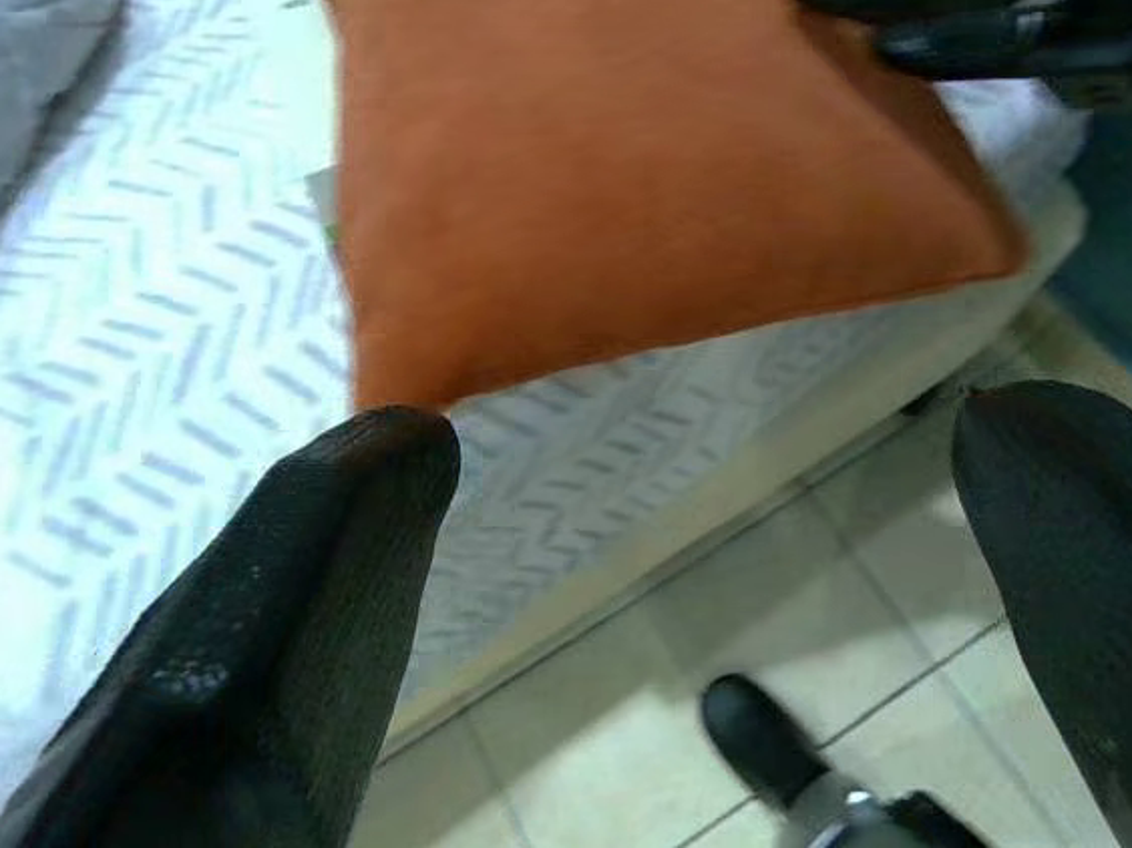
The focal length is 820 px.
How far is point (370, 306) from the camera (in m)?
0.254
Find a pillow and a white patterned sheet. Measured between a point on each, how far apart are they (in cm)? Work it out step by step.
Pillow: pixel (610, 153), depth ≈ 25.2 cm
White patterned sheet: pixel (175, 346), depth ≈ 35.2 cm
Offset in the image plane ≈ 20.3 cm
Depth offset = 35.2 − 25.2 = 10.0 cm
Total distance = √(offset in the image plane² + depth offset²) = √(20.3² + 10.0²) = 22.6 cm
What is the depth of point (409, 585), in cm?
8.9
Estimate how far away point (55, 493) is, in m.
0.332
